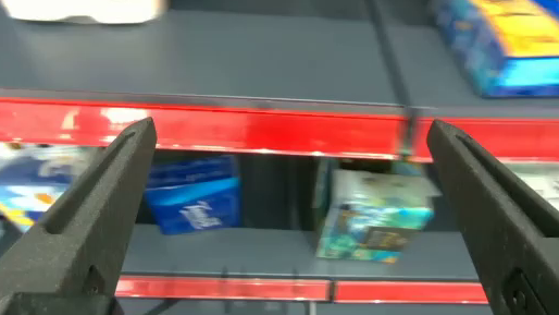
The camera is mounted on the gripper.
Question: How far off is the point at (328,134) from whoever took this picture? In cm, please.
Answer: Its depth is about 31 cm.

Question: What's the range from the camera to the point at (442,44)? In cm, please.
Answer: Depth: 38 cm.

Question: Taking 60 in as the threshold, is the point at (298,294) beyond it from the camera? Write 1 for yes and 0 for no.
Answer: 0

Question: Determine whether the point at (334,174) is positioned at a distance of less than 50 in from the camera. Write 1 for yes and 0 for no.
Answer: 1

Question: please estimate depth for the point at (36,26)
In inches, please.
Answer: It's about 14 in away.

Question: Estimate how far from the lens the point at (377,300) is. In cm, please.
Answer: Roughly 67 cm.

